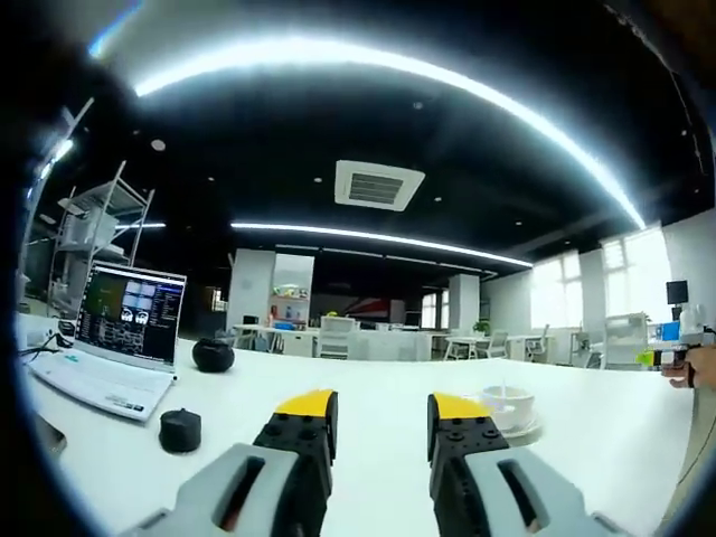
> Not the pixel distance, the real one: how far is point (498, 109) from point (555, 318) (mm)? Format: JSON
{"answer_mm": 4657}
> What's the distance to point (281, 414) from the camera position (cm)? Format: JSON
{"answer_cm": 8}
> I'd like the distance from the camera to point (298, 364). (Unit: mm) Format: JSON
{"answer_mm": 850}
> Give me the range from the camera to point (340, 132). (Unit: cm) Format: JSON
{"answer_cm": 189}
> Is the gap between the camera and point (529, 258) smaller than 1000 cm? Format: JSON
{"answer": true}
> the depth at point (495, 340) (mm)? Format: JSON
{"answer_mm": 3563}
